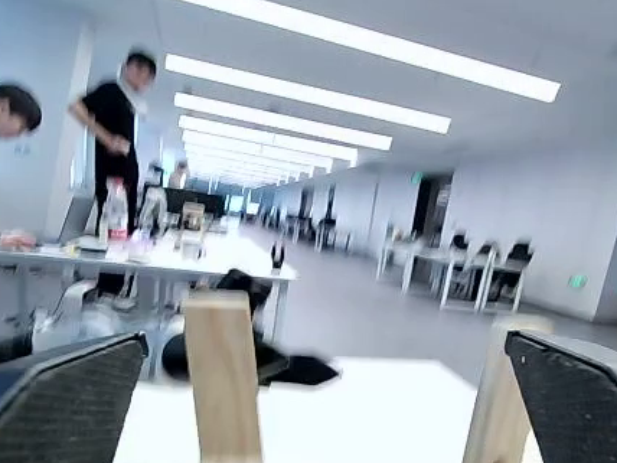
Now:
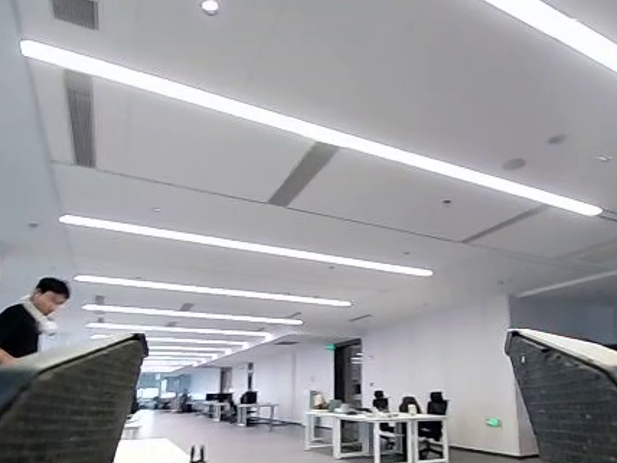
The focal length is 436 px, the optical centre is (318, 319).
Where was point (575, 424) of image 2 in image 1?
on the gripper
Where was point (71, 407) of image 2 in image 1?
on the gripper
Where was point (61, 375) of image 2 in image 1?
on the gripper
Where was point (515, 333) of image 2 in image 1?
on the gripper
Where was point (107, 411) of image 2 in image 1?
on the gripper
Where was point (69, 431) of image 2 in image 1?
on the gripper
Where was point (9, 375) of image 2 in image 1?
on the gripper
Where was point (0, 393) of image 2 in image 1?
on the gripper
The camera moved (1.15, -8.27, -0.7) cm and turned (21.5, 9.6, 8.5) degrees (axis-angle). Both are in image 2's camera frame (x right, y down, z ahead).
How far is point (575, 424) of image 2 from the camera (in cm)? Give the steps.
In image 1: it moves with the camera, so can't triangulate
Estimated depth ≈ 7.3 cm
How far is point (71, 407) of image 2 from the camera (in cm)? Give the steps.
In image 1: it moves with the camera, so can't triangulate
Estimated depth ≈ 7.0 cm
